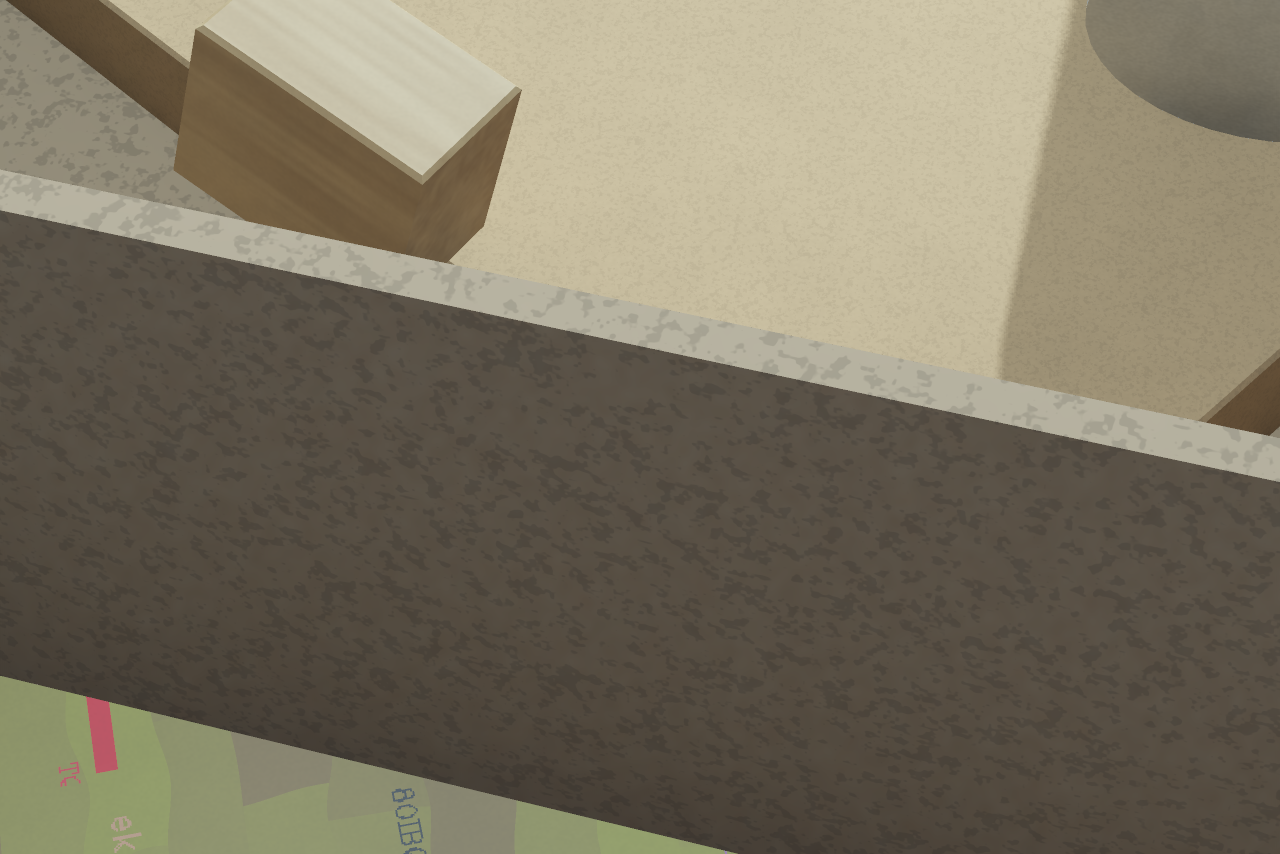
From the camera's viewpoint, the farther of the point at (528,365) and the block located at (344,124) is the block located at (344,124).
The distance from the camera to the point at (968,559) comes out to 45.2 centimeters.
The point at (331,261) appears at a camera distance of 44.7 centimeters.
